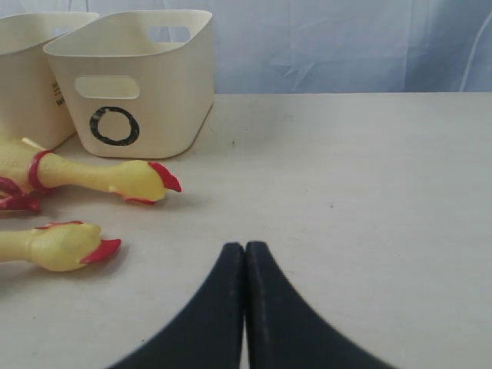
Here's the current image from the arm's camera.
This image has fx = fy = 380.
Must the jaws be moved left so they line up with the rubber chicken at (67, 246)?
Yep

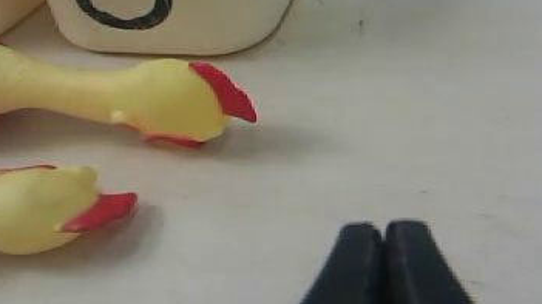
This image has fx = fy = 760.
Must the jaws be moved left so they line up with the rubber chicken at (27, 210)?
Yep

